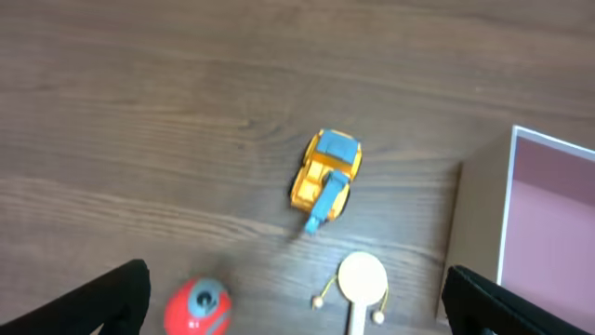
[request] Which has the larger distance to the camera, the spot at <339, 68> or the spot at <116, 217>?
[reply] the spot at <339, 68>
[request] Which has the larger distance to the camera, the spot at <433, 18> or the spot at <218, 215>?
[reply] the spot at <433, 18>
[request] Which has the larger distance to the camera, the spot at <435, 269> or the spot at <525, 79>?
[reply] the spot at <525, 79>
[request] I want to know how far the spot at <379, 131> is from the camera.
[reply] about 38.7 centimetres
